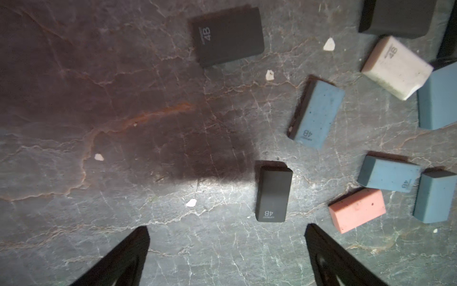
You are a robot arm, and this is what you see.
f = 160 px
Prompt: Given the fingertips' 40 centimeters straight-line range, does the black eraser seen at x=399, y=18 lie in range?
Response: Yep

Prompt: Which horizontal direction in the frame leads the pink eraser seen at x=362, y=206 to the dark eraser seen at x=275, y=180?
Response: Left

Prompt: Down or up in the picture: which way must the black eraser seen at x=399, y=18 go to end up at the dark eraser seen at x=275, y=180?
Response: Down

